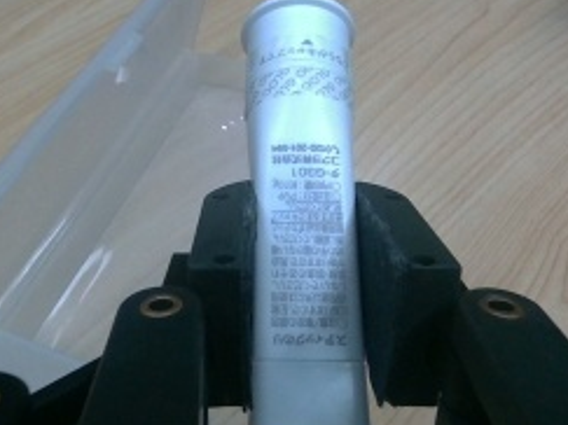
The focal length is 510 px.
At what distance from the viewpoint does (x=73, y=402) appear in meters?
0.066

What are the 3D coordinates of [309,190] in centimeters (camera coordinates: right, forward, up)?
(0.5, 10.0, 0.4)

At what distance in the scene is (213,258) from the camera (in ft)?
0.258

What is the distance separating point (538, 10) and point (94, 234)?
0.284 meters

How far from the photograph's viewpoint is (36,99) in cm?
28.5

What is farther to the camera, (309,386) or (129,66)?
(129,66)

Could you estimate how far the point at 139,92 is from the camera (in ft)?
0.722

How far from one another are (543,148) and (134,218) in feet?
0.637

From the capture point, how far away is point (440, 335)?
80 mm

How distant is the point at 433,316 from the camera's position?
0.079 metres

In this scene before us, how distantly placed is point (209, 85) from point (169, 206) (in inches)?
3.37

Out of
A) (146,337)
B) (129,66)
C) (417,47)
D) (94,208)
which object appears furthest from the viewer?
(417,47)

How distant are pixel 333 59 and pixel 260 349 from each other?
0.070m

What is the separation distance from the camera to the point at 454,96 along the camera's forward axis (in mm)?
269

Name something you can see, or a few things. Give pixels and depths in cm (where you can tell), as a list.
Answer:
- pale wooden table [517,141]: 24.9 cm
- clear plastic hinged case [75,192]

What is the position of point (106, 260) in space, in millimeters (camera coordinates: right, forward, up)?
(-78, 218, -21)

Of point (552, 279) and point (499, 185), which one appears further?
point (499, 185)

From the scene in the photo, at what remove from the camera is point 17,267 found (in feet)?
0.574
